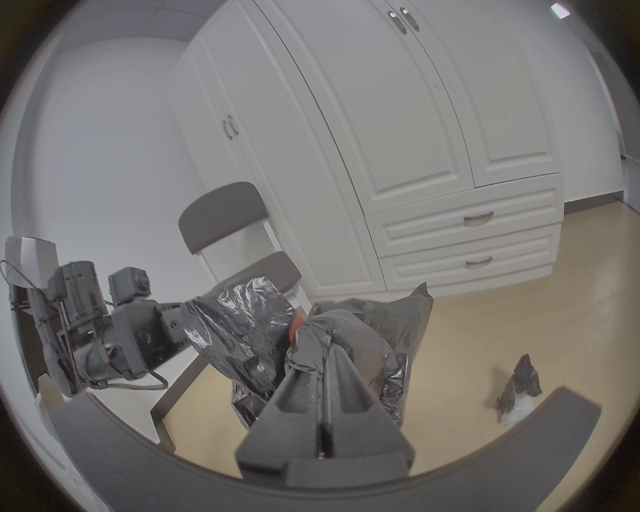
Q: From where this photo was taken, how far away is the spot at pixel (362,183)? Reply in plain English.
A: 56.7 cm, roughly.
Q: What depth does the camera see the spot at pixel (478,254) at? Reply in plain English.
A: Maybe 50.7 cm.
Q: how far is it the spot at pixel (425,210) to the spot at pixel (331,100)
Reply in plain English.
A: About 48.5 cm.
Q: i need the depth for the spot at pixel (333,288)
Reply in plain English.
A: Looks like 88.6 cm.
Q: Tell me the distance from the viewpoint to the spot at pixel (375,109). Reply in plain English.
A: Looks like 42.3 cm.
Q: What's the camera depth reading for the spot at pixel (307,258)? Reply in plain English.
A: Somewhere near 84.5 cm.
